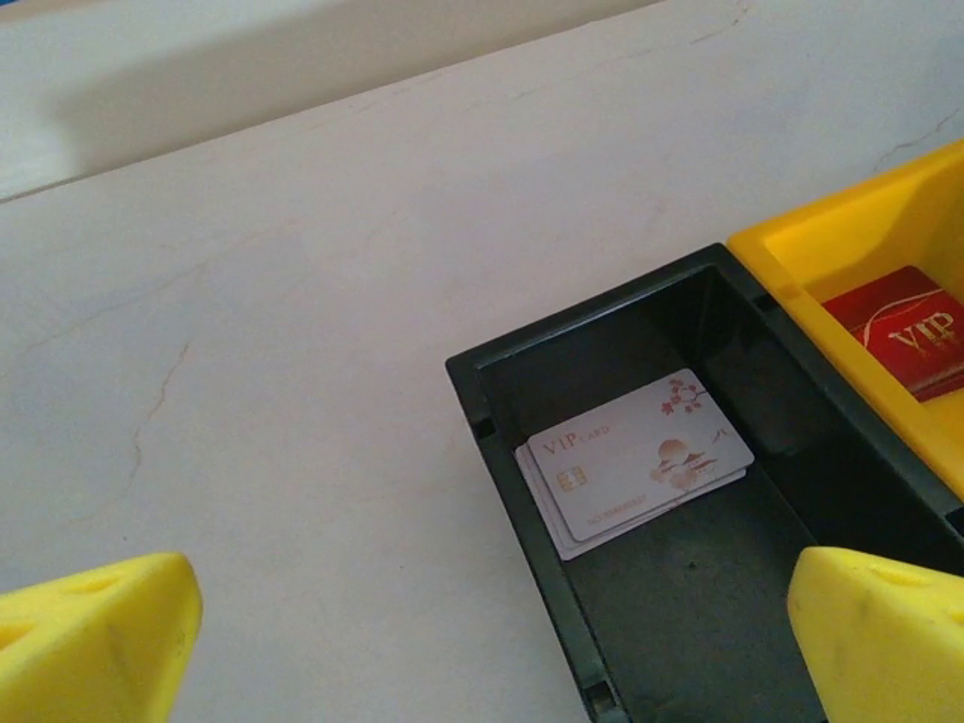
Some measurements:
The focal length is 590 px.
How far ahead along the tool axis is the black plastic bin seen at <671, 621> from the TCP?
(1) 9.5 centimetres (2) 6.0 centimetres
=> 1
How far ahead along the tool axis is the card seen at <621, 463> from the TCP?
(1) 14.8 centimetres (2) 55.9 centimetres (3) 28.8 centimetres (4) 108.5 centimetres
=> 1
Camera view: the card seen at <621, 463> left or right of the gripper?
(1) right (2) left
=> 1
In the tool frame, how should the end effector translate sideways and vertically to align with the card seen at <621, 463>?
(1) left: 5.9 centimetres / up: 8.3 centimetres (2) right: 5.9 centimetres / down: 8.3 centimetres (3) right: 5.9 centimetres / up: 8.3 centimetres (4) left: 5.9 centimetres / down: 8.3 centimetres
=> 2
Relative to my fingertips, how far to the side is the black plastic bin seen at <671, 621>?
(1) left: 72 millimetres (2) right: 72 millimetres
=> 2
